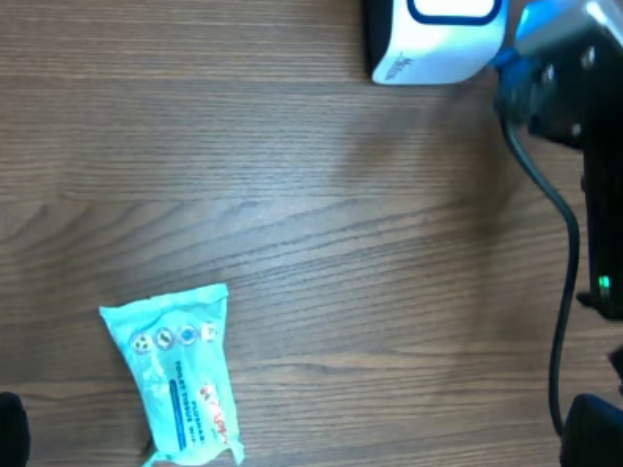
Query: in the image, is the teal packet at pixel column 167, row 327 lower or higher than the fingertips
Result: Higher.
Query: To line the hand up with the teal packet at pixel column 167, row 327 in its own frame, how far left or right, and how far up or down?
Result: Left by 83mm and down by 135mm.
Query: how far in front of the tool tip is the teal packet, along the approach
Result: 218mm.
